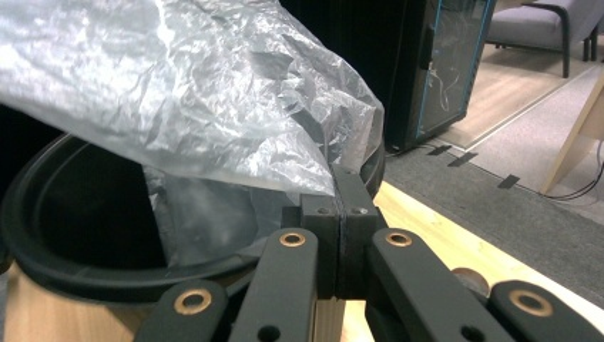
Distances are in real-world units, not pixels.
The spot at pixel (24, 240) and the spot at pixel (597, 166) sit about 7 ft from each other.
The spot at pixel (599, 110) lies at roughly 4 ft from the camera.
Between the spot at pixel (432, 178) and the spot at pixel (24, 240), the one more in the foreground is the spot at pixel (24, 240).
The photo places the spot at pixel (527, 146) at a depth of 6 ft.
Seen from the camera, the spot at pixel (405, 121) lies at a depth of 5 ft.
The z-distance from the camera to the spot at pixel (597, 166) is 5 ft.
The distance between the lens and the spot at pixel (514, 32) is 9 ft.
